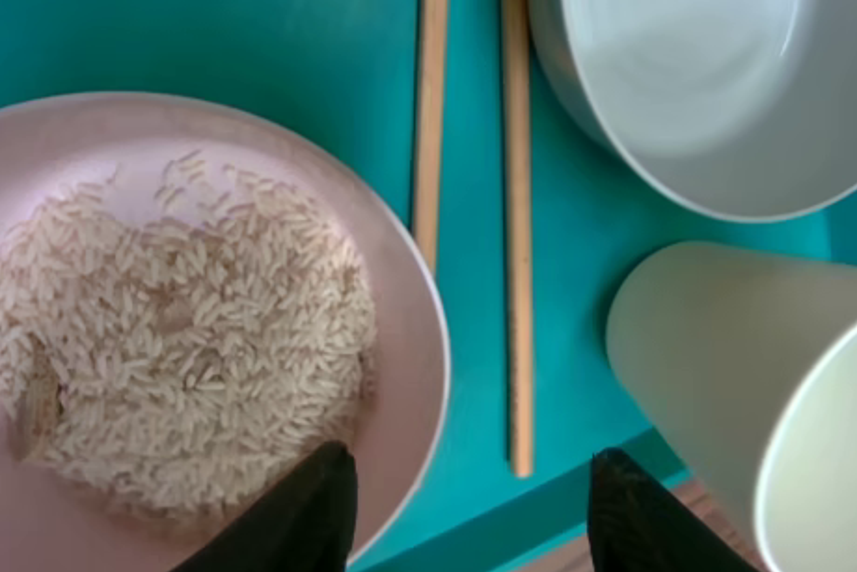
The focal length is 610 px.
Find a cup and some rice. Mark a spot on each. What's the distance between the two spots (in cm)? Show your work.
Cup: at (802, 366), depth ≈ 12.1 cm
Rice: at (198, 325), depth ≈ 15.0 cm
Difference in the image plane ≈ 13.4 cm
Depth difference = 15.0 - 12.1 = 2.9 cm
Straight-line distance = √(difference in the image plane² + depth difference²) = √(13.4² + 2.9²) = 13.7 cm
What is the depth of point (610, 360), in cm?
20.1
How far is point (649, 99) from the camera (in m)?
0.181
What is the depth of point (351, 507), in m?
0.094
